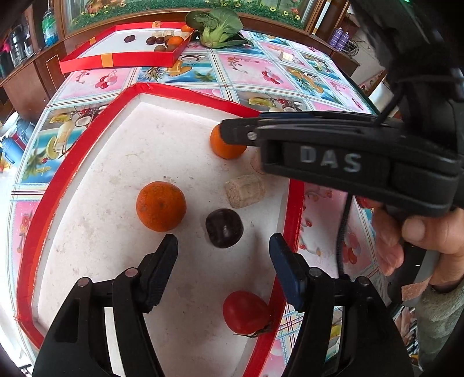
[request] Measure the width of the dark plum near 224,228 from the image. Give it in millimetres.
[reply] 26 millimetres
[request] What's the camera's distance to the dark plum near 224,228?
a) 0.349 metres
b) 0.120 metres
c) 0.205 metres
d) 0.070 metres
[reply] b
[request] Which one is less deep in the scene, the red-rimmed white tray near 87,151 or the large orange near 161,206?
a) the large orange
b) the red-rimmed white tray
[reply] a
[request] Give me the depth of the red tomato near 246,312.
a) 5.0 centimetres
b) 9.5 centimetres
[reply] b
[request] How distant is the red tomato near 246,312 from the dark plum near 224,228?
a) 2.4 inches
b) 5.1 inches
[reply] a
